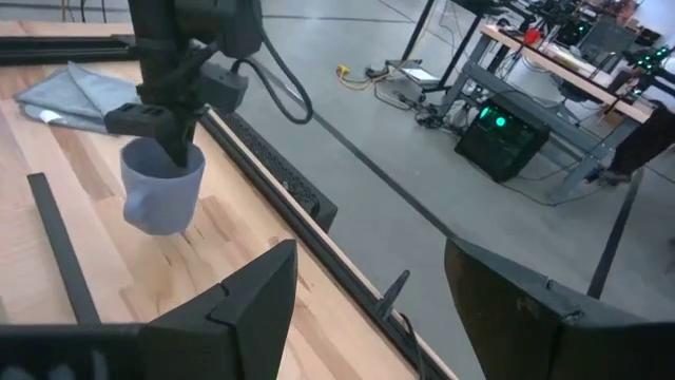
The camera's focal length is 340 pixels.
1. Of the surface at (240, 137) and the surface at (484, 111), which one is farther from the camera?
surface at (484, 111)
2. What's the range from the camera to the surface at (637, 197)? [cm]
317
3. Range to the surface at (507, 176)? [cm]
257
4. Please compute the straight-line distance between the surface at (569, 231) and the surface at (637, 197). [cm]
142
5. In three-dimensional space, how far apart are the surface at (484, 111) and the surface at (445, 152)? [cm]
40
